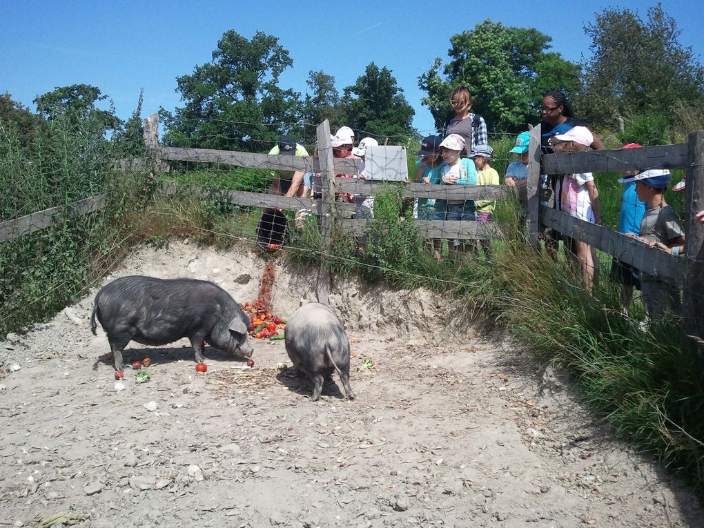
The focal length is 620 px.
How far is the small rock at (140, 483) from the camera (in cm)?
397.1
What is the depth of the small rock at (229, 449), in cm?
434.8
